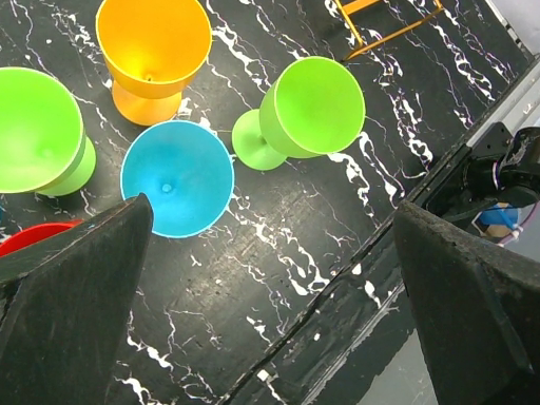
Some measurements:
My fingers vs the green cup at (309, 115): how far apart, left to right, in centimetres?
right 3.4
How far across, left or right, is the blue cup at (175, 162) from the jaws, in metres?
left 0.090
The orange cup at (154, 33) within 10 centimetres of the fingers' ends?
no
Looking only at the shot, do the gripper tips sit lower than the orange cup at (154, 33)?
yes
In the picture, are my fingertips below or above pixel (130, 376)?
above
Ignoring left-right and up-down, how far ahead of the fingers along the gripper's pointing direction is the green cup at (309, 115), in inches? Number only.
8.4
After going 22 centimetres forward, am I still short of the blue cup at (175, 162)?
no
